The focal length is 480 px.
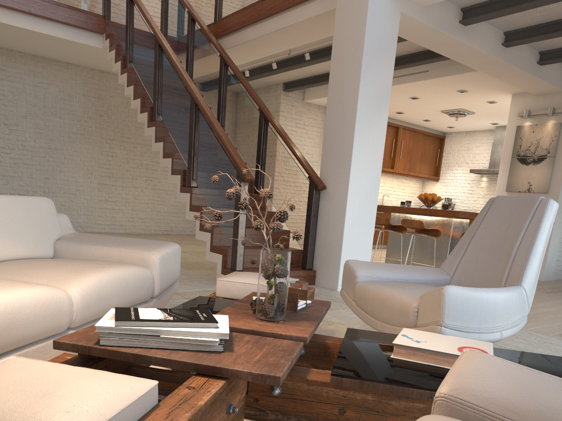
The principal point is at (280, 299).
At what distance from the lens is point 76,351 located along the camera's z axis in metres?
1.41

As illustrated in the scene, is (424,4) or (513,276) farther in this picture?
(424,4)

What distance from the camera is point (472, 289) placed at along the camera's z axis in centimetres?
222

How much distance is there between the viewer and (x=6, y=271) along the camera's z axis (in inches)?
90.2

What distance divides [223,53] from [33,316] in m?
5.41

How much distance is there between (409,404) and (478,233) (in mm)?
1864

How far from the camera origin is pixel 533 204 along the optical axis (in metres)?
2.69

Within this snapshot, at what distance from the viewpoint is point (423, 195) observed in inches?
259

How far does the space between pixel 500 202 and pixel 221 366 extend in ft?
7.63

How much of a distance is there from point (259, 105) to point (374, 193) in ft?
6.00

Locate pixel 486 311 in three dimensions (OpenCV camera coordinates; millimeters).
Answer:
(973, 55, 2264)

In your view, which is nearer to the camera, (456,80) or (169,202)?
(456,80)

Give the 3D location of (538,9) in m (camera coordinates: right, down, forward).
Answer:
(2.70, -3.04, 5.01)

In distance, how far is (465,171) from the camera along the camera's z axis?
11.2 meters

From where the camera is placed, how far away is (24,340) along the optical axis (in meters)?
1.87

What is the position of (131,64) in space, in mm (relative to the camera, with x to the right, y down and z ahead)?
(-2020, -3173, 6462)

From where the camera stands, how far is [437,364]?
5.30 feet

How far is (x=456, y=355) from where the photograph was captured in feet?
5.21

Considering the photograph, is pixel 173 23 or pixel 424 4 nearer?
pixel 424 4

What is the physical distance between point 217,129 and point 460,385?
424 cm

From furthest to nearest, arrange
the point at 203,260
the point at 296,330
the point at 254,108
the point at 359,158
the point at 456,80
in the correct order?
1. the point at 456,80
2. the point at 203,260
3. the point at 254,108
4. the point at 359,158
5. the point at 296,330

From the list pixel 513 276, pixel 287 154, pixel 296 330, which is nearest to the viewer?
pixel 296 330

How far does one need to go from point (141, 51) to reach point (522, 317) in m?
5.76
